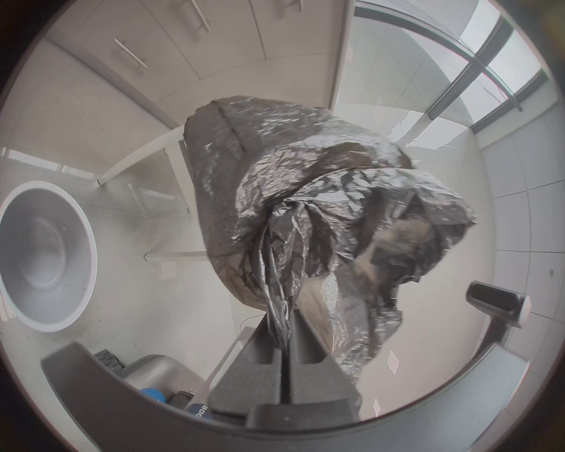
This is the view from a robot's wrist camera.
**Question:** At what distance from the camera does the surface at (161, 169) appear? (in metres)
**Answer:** 0.575 m

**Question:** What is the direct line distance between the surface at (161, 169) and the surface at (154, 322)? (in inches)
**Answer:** 26.8 in

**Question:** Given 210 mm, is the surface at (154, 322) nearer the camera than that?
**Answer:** nope

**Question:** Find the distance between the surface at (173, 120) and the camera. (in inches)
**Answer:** 19.6 in

